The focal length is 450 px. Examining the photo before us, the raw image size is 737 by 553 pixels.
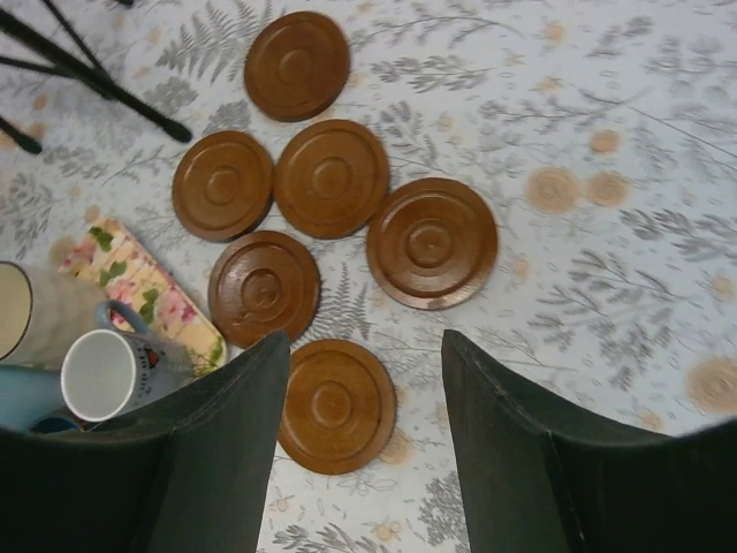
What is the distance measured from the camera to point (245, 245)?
416 millimetres

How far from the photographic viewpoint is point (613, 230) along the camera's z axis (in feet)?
1.125

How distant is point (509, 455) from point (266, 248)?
358 millimetres

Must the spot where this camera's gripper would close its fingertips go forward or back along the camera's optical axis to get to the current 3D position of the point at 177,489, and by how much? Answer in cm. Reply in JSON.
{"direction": "back", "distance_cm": 8.6}

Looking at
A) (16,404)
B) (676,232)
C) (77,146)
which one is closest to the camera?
(676,232)

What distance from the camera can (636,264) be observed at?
1.100 ft

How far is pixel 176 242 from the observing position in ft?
1.473

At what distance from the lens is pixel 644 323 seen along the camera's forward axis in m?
0.328

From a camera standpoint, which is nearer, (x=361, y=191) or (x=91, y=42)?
(x=361, y=191)

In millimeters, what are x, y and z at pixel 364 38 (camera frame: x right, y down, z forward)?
(-4, -230, 425)

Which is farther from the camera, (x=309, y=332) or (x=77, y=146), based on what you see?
(x=77, y=146)

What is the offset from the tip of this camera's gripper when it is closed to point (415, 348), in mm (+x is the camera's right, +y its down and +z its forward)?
(39, 36, 222)

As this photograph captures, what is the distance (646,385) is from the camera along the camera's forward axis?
12.69 inches

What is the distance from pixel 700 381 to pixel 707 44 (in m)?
0.255

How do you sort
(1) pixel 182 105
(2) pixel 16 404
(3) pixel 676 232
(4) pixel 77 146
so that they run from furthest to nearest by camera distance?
(4) pixel 77 146, (1) pixel 182 105, (2) pixel 16 404, (3) pixel 676 232

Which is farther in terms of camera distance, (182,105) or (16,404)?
(182,105)

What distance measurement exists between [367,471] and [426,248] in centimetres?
18.8

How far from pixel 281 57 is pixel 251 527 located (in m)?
0.438

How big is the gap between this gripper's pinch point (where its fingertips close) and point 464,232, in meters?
0.236

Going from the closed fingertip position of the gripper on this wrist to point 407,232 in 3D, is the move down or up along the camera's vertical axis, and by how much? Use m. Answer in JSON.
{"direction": "up", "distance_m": 0.060}

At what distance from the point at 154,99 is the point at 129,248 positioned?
0.539ft

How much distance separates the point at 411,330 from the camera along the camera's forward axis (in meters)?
0.373

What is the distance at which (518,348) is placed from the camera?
34.9 cm

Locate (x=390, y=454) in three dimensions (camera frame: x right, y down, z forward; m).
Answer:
(0.018, 0.139, 0.364)

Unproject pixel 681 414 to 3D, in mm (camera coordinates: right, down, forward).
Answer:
(219, 93, 314)

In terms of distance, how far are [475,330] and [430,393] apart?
0.204 ft

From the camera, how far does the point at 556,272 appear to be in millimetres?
350
